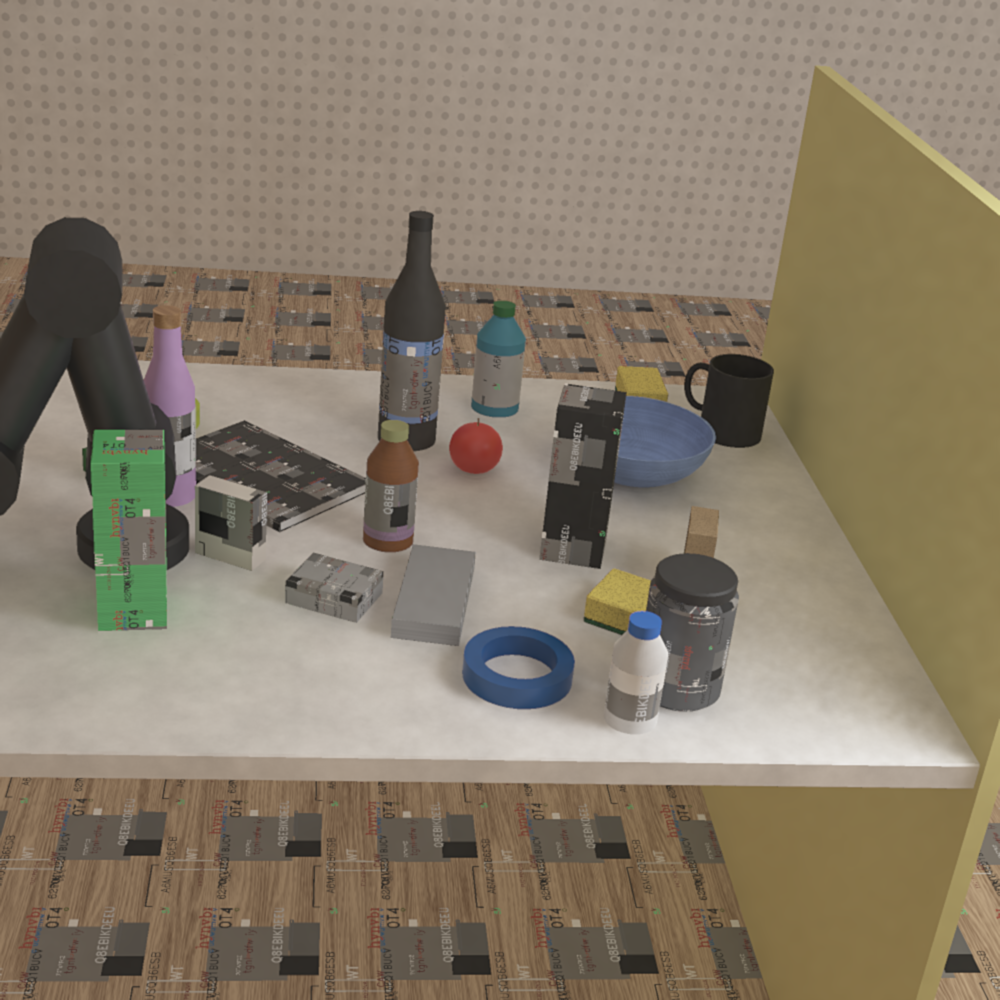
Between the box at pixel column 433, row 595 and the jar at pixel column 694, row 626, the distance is 1.0 ft.
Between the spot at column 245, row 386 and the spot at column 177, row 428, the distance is 1.2 ft.
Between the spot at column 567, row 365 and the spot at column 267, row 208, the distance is 3.4 ft.
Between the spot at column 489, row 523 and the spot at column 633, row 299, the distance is 9.2 ft.
